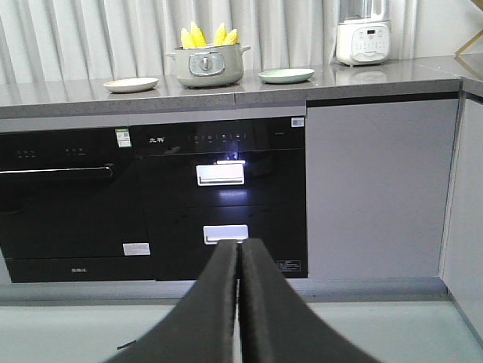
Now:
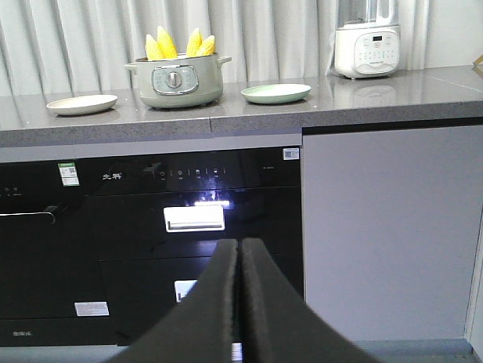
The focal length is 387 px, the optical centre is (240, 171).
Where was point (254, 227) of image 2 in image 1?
[268, 182]
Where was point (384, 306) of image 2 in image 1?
[372, 249]
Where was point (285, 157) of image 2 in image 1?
[293, 125]
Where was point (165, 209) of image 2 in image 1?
[197, 167]
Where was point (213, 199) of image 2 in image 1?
[235, 159]
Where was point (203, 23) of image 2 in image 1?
[225, 19]
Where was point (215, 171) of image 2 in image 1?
[237, 136]
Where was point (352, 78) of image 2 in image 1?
[350, 65]
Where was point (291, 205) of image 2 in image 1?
[297, 163]
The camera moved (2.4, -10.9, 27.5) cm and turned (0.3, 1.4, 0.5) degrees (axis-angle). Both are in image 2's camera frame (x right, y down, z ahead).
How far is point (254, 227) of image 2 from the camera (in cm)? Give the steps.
Match in image 1: (268, 182)
Lens distortion: small
Without the rotation = (268, 182) rotated by (-0.3, -1.4, -0.5) degrees = (259, 184)
Shift in y = 184 − 227 = -43 px
Pixels from centre = 184 − 171 = 13 px
Depth = (focal length × move down − pixels from centre × move ahead) ÷ shift = (387 × (-10.9) − 13 × 27.5) ÷ (-43) = (-4218.3 − 357.5) ÷ (-43) = -4575.8 ÷ (-43) = 106.4 cm
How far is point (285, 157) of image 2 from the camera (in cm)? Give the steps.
Match in image 1: (293, 125)
Lens distortion: small
Without the rotation = (293, 125) rotated by (-0.3, -1.4, -0.5) degrees = (283, 127)
Shift in y = 127 − 157 = -30 px
Pixels from centre = 127 − 171 = -44 px
Depth = (focal length × move down − pixels from centre × move ahead) ÷ shift = (387 × (-10.9) − (-44) × 27.5) ÷ (-30) = (-4218.3 − (-1210)) ÷ (-30) = -3008.3 ÷ (-30) = 100.3 cm
